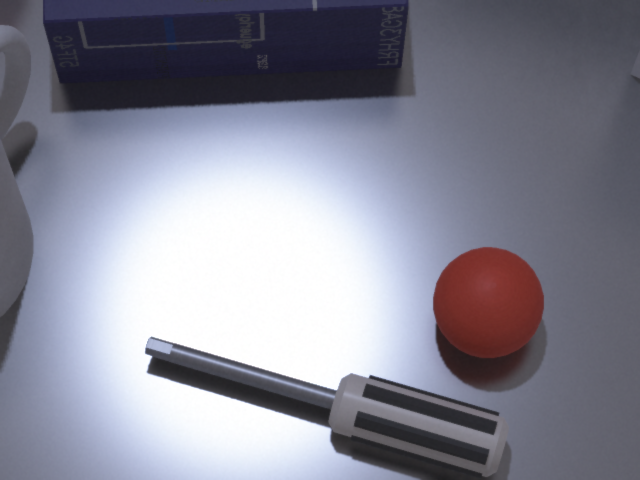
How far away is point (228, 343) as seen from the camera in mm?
792

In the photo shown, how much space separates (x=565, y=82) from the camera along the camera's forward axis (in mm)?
831

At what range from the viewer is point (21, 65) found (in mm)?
774

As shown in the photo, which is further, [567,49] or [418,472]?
[567,49]

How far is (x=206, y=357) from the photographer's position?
30.43 inches

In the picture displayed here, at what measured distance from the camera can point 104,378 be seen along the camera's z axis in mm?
787

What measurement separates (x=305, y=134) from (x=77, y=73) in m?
0.096

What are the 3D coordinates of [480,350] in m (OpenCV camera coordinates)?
(0.061, 0.042, 0.765)

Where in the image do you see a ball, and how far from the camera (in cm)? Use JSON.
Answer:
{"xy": [488, 302], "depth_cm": 75.5}

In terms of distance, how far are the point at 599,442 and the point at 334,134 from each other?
165 mm

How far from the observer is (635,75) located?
2.723 feet

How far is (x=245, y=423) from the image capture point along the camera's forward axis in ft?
2.563

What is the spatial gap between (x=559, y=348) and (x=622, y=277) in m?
0.040

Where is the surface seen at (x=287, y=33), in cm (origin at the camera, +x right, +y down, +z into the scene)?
(-1.3, -8.2, 79.4)

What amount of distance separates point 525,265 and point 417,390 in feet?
0.207

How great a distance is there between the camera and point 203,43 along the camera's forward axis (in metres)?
0.798

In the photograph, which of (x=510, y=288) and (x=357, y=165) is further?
(x=357, y=165)
